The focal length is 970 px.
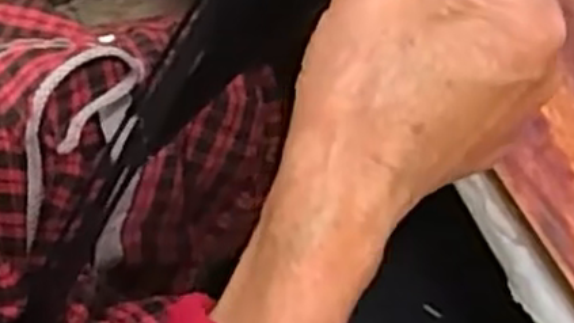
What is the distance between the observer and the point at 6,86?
534 mm

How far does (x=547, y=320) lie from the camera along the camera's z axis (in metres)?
0.418

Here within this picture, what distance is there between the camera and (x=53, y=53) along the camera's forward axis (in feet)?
1.762

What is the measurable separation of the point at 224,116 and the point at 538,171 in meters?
0.252

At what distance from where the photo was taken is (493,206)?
0.425 m

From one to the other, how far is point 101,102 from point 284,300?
0.312m

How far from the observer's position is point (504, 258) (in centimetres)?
42.8

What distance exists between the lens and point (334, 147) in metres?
0.279

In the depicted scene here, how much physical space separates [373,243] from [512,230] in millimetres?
157

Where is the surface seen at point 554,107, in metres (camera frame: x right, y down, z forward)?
(0.111, -0.022, 0.414)

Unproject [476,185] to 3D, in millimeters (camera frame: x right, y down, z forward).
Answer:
(82, 10, 426)

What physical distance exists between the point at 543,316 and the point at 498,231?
0.041m

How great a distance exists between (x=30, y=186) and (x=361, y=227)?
0.301 metres

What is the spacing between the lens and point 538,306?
1.375 feet

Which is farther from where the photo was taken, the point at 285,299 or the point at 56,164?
the point at 56,164

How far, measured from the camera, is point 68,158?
0.548 m

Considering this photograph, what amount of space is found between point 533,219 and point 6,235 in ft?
0.929

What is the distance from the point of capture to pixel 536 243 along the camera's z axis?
15.99 inches

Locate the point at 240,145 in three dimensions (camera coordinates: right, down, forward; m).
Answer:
(-0.030, -0.010, 0.626)
